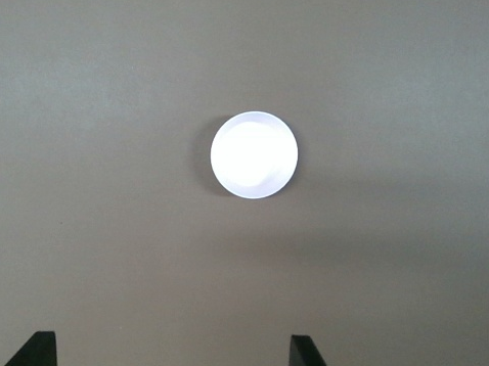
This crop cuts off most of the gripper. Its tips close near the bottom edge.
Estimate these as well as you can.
the white bowl @ (253, 156) distance from fingertips	0.447 metres
